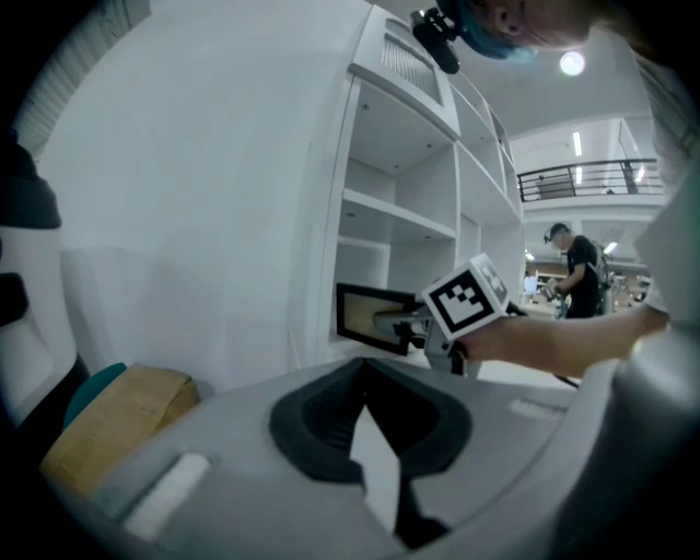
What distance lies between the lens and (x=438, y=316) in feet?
0.55

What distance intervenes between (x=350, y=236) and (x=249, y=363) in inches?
18.34

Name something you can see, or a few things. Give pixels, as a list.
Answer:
- person [574,264]

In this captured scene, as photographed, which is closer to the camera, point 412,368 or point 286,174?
point 412,368

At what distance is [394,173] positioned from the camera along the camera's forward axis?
0.49 m

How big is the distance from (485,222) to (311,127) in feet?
3.26

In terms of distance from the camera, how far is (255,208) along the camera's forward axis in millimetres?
361

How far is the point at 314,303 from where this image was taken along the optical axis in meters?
0.20

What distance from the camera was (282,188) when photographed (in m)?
0.38

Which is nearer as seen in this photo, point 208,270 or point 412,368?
point 412,368

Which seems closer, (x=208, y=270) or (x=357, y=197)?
(x=357, y=197)

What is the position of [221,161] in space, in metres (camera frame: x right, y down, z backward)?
(-0.343, -0.301, -0.301)

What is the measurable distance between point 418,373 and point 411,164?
1.806 ft

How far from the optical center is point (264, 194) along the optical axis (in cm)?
36.6

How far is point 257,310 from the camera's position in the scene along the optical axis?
391 millimetres

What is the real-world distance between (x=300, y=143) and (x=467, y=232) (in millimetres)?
894

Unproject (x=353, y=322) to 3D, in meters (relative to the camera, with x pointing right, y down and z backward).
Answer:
(-0.002, 0.089, -0.327)

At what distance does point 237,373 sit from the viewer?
0.38 metres
